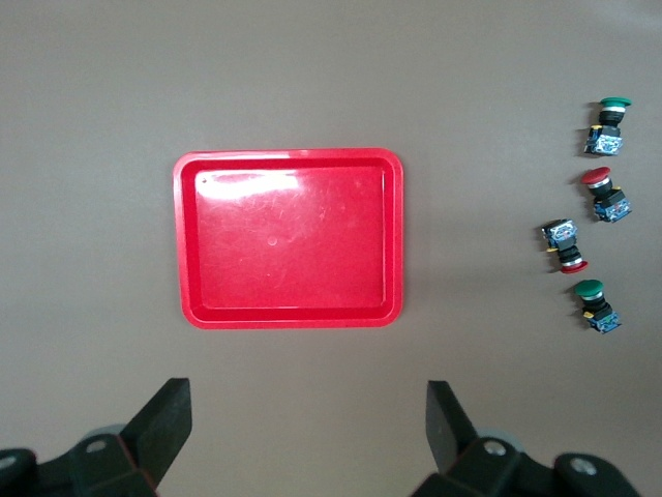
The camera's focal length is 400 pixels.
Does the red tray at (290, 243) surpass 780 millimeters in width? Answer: no
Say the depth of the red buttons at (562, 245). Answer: 596 millimeters
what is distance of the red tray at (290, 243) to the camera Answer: 620 millimeters
